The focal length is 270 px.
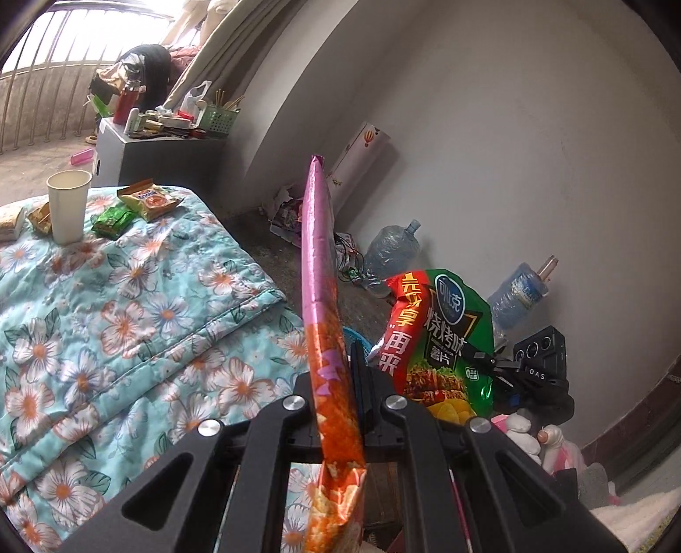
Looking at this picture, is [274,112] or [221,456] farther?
[274,112]

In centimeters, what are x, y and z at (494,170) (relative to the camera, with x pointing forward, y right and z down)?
(134.9, 92.8, -65.0)

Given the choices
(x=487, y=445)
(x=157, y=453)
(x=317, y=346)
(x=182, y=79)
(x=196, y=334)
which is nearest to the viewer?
(x=487, y=445)

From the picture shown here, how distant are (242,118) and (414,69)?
3.628 ft

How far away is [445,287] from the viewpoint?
0.962ft

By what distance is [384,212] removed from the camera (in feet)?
5.579

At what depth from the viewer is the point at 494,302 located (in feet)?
4.752

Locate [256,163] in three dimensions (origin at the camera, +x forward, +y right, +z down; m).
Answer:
(1.289, -0.445, -0.604)

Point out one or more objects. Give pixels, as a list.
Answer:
- green chip bag [445,337]

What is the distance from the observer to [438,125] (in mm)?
1383

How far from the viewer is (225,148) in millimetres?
1226

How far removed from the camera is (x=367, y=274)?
1621 millimetres

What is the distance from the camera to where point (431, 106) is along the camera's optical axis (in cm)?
135.0

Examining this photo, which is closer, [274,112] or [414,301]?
[414,301]

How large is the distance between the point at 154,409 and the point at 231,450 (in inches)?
8.24

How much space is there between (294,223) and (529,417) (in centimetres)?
134.5

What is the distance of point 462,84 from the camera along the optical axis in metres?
1.220

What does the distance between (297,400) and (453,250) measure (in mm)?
1712
